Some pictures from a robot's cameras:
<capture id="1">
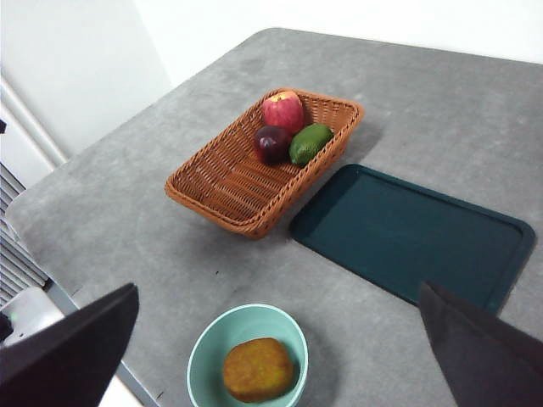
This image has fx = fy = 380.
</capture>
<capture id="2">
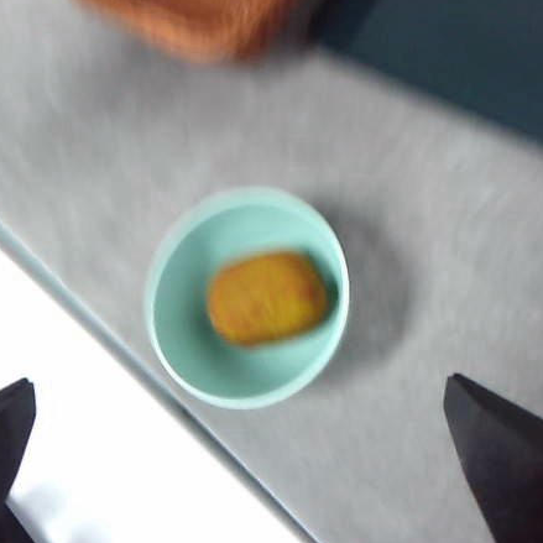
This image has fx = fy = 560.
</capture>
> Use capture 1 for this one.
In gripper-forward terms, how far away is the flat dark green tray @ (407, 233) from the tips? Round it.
Approximately 0.33 metres
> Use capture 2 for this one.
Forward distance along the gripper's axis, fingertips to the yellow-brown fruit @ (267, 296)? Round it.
Approximately 0.17 metres
